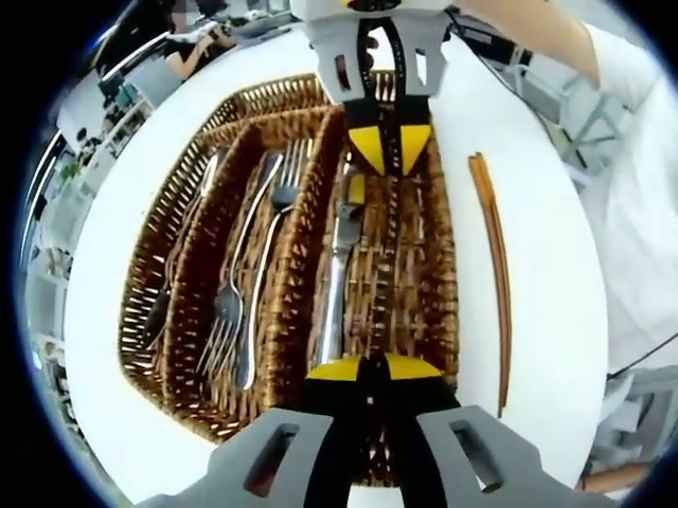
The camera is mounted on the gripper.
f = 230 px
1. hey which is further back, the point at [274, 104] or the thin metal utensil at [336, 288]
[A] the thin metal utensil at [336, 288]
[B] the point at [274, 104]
[B] the point at [274, 104]
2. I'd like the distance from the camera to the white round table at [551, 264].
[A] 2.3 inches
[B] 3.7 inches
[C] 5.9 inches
[C] 5.9 inches
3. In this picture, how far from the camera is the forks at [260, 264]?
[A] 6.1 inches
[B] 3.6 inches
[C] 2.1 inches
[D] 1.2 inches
[A] 6.1 inches
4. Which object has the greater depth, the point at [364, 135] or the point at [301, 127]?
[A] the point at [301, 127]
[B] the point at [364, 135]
[A] the point at [301, 127]
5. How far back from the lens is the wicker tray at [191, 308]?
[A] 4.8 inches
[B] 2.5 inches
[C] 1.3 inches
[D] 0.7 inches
[A] 4.8 inches
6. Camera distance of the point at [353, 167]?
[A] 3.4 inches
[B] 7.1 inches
[B] 7.1 inches
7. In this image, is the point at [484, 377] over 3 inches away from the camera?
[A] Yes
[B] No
[A] Yes
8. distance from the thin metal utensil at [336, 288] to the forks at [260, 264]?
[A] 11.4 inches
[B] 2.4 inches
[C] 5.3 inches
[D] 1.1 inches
[B] 2.4 inches
